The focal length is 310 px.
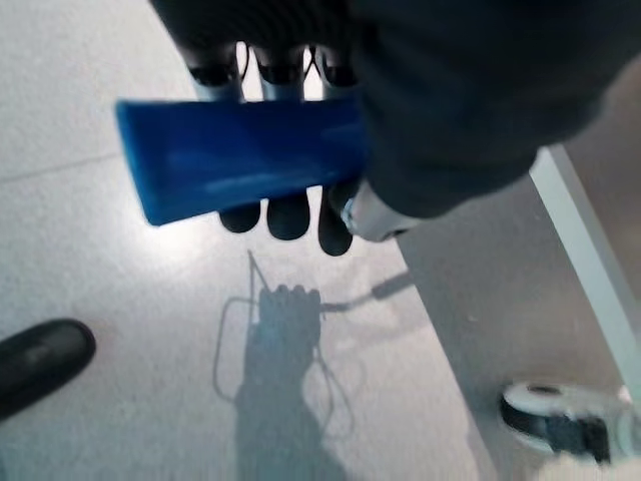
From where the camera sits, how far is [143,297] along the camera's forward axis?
14.54 inches

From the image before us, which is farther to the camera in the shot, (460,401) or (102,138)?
(460,401)

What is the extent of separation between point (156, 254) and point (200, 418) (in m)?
0.201

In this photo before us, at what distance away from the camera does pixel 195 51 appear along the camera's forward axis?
90 millimetres

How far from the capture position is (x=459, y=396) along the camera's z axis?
0.460 m

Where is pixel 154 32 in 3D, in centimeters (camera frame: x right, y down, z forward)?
(-23.8, -31.1, 43.4)

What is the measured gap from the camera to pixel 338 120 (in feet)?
0.372

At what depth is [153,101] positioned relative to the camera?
9.1cm

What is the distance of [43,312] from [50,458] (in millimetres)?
149

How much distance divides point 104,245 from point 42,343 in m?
0.116

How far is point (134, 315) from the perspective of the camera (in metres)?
0.363

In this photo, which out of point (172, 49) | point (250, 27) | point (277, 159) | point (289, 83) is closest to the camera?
point (250, 27)

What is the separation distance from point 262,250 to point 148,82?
26.8 centimetres

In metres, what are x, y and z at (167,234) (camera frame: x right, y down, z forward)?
(-0.198, -0.029, 0.390)

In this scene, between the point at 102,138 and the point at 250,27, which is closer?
the point at 250,27

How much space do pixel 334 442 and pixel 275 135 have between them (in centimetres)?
41.0

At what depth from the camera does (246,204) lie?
119mm

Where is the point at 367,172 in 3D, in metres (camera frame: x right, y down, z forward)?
(0.012, -0.026, 0.095)

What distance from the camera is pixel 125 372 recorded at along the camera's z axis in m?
0.351

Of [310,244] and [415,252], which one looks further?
[415,252]

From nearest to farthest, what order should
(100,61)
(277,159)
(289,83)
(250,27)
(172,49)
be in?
(250,27), (277,159), (289,83), (100,61), (172,49)

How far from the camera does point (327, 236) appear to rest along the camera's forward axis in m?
0.141

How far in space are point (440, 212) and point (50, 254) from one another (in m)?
0.425
